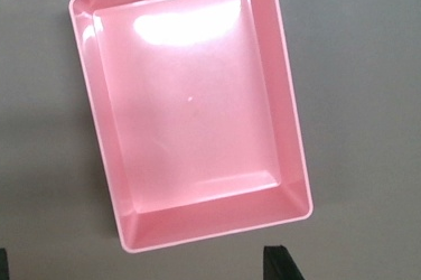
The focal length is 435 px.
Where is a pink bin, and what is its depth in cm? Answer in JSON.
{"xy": [190, 106], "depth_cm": 61.8}
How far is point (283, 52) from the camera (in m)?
0.518
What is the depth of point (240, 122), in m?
0.621
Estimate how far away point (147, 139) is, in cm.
62.4
